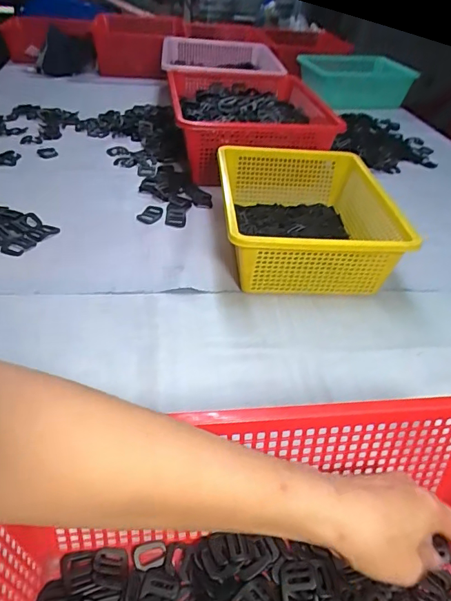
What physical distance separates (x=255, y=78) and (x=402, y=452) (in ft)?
2.988

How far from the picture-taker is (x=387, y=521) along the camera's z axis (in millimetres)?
260

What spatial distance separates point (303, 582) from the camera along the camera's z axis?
331mm

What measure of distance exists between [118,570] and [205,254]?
0.437 meters

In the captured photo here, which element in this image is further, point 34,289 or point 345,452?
point 34,289

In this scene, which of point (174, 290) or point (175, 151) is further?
point (175, 151)

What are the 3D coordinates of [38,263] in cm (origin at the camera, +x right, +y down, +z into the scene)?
(-26.5, -5.2, 65.4)

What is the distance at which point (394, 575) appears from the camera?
0.267 m

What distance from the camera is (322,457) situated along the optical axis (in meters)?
0.333

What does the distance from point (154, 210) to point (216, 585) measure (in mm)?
580

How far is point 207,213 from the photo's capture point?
2.623ft

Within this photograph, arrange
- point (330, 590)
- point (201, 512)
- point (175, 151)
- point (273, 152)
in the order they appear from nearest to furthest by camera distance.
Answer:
point (201, 512)
point (330, 590)
point (273, 152)
point (175, 151)

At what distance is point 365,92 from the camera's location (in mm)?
1253

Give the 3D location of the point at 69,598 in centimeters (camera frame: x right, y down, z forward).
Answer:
(-10.7, 20.4, 31.5)

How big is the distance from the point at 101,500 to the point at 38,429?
0.151 feet

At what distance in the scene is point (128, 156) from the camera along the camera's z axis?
0.936 meters

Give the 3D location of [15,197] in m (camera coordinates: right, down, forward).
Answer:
(-0.420, -0.206, 0.921)

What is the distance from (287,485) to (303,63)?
1.320 metres

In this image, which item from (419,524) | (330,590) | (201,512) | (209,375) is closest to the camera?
(201,512)

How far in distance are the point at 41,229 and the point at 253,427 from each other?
1.771 ft

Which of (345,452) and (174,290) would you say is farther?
(174,290)

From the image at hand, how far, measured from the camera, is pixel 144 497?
0.726 feet

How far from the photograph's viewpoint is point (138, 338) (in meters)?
0.544
